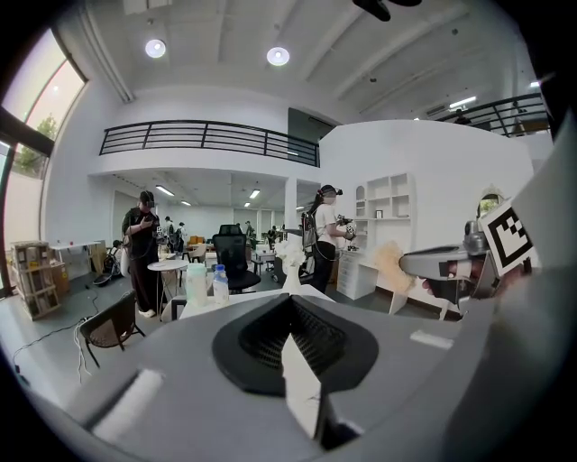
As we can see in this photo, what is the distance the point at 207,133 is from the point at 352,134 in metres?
3.312

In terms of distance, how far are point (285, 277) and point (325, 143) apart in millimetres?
3579

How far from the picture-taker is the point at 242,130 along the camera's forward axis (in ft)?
9.511

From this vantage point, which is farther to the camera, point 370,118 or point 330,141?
point 370,118

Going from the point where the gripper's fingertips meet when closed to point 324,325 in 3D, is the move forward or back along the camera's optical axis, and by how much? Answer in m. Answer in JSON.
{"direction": "back", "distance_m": 0.047}

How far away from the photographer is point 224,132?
2739 millimetres

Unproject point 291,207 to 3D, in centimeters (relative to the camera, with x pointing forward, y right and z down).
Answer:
(336.3, 11.4, -50.9)

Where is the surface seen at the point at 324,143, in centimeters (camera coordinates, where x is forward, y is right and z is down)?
(345.8, 105.7, -241.5)

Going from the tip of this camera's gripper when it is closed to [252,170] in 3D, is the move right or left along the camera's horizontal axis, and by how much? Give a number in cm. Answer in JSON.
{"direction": "left", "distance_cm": 80.1}

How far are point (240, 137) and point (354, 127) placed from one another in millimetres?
2683

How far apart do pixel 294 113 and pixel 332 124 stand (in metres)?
1.364

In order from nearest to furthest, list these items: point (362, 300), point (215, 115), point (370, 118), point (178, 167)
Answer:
1. point (362, 300)
2. point (178, 167)
3. point (215, 115)
4. point (370, 118)

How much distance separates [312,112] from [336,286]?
4.913 metres

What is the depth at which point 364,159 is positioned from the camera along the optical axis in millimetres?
2274

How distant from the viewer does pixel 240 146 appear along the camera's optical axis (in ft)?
9.603

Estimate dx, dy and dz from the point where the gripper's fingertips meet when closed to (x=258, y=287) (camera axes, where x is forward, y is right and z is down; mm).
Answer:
(2283, -544, 1049)

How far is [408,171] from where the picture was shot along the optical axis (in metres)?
1.492

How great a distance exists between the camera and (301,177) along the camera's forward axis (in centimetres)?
345.4

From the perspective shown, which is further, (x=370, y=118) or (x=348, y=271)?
(x=370, y=118)

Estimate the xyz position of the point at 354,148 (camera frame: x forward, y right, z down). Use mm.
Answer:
(2465, 1430, -1692)

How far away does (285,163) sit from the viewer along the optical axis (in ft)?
10.773

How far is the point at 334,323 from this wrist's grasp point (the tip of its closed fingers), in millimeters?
54

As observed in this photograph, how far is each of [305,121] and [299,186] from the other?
2.303 metres

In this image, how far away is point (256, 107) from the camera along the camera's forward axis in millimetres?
3004

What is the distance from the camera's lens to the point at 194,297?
50.3 cm

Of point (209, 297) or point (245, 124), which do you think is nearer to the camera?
point (209, 297)

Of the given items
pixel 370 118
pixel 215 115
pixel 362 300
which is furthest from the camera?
pixel 370 118
